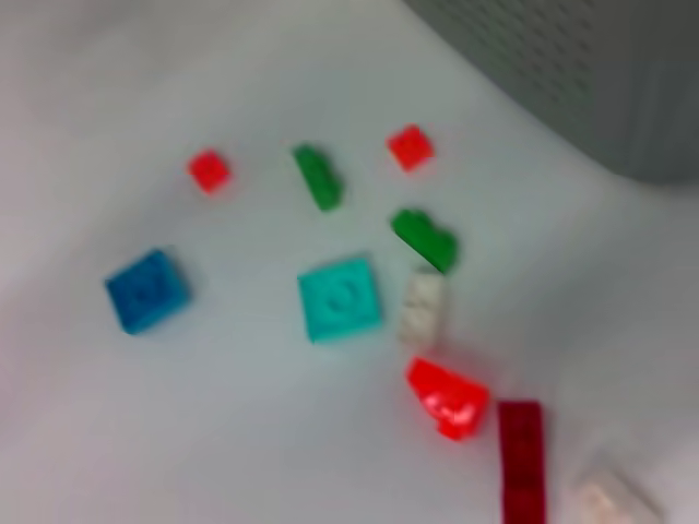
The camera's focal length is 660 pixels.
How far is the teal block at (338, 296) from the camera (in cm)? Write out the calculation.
Physical size: about 3.4 cm
Endpoints: (332, 263), (347, 337)
Apparent size = sqrt((347 - 332)^2 + (337 - 263)^2) = 76 px
Distance from the camera = focal length * physical size / apparent size = 660 * 3.4 / 76 = 29.5 cm
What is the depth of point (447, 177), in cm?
30.6
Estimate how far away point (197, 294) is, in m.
0.321
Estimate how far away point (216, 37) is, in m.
0.378
